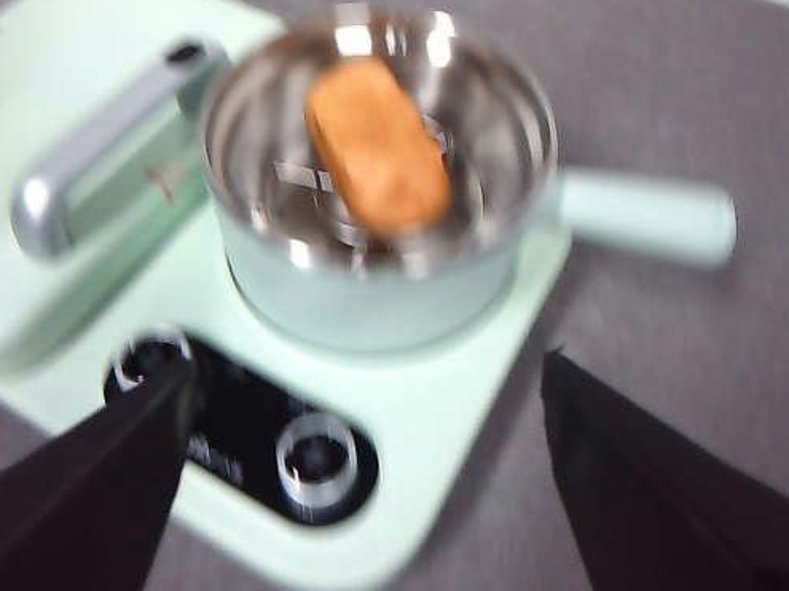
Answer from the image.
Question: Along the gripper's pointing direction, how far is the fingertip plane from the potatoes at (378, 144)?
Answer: 20.4 cm

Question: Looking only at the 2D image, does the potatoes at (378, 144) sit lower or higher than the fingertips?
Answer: higher

